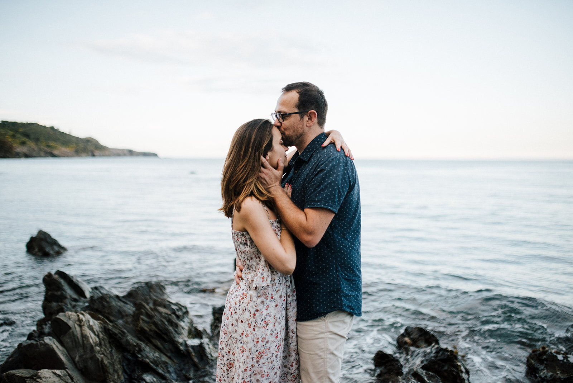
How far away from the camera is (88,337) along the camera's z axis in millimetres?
4602

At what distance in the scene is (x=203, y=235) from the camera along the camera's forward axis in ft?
57.4

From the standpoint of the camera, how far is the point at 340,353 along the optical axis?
304 centimetres

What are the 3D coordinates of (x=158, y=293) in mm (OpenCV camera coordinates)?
(-2462, 1953, 7199)

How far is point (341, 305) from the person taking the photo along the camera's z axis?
2.88 meters

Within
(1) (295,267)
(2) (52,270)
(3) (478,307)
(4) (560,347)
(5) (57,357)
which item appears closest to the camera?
(1) (295,267)

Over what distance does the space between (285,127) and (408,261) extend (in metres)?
11.1

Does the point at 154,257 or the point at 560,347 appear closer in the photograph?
the point at 560,347

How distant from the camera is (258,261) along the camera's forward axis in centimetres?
287

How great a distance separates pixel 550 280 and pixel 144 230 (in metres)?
16.5

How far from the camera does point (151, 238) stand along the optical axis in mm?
16375

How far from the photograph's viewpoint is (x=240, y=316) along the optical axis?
2.85m

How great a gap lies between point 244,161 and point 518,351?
632 cm

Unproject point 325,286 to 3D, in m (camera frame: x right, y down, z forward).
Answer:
(0.30, 0.73, 2.89)

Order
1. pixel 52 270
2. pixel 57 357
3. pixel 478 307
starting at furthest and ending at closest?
pixel 52 270 > pixel 478 307 > pixel 57 357

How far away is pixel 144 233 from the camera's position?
1755cm

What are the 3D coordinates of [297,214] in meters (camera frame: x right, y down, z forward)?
(0.08, 0.16, 2.71)

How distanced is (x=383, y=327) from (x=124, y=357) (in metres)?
4.72

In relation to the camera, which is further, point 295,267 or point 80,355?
point 80,355

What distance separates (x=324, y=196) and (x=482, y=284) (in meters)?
9.58

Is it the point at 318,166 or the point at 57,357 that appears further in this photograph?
the point at 57,357

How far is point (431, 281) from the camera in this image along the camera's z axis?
10.7m

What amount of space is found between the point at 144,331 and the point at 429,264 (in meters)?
9.94
